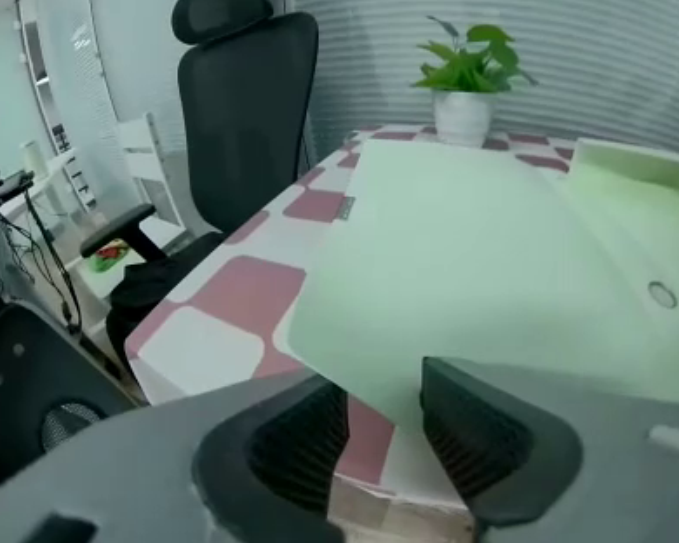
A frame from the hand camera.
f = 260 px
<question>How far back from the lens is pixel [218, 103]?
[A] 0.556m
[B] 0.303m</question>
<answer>[A] 0.556m</answer>
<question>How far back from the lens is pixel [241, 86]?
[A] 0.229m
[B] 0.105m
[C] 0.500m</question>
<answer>[C] 0.500m</answer>
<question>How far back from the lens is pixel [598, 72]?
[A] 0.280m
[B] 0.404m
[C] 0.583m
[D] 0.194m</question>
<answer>[A] 0.280m</answer>
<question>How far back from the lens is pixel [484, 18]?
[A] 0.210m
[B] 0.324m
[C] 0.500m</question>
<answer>[B] 0.324m</answer>
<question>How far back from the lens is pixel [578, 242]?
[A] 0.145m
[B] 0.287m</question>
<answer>[A] 0.145m</answer>
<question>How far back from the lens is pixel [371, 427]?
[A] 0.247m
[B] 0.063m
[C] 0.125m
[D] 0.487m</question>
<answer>[C] 0.125m</answer>
